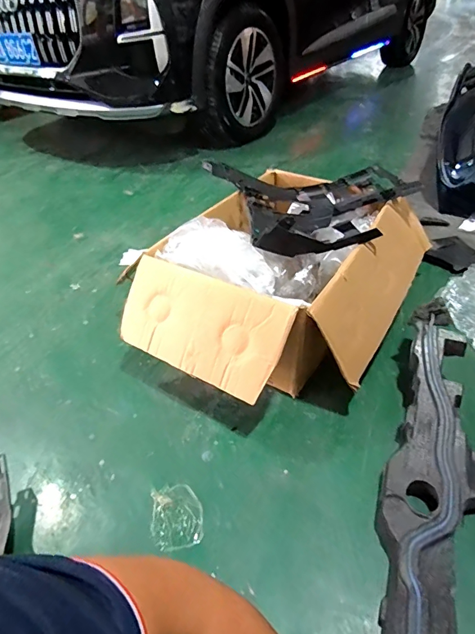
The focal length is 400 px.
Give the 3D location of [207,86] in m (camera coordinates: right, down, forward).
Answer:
(-0.161, -1.259, 2.210)

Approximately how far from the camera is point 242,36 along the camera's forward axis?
2.243 metres

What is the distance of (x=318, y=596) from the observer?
2.255ft

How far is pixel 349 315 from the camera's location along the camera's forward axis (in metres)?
0.943

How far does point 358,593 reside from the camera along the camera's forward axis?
68.8 cm

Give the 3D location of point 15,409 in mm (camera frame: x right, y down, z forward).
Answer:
(-574, 239, 1046)

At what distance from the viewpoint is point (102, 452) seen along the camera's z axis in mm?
939

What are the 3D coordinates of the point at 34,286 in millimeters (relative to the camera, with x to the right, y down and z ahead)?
(-751, -111, 1493)

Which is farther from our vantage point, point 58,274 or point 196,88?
point 196,88

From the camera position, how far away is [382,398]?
100.2cm

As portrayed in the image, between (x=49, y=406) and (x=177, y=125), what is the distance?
1936mm

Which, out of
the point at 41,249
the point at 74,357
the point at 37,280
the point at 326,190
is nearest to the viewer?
the point at 74,357

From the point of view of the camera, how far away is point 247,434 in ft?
3.119

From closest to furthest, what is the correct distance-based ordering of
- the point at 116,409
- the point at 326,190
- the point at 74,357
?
the point at 116,409 → the point at 74,357 → the point at 326,190

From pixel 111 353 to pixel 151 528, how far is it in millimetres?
522

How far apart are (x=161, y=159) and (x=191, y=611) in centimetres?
258.9

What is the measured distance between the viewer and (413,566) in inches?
25.79

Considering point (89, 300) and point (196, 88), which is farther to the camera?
point (196, 88)

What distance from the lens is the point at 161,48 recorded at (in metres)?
1.938

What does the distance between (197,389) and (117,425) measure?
21.6 centimetres

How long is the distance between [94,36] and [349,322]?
78.38 inches

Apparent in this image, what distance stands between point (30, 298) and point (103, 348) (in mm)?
458

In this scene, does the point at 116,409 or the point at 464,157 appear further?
the point at 464,157
